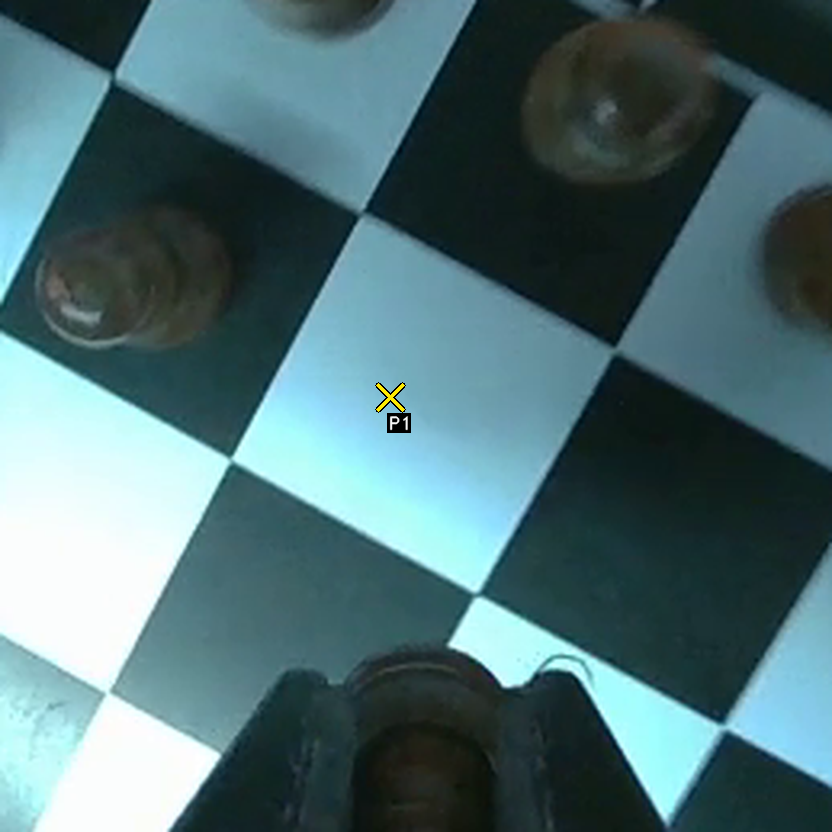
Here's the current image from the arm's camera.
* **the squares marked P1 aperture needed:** 31 mm
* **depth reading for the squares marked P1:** 140 mm
